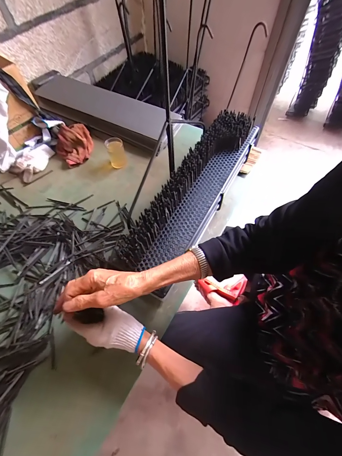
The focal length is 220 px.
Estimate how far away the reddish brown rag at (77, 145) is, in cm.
76.8
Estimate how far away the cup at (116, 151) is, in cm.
72.4
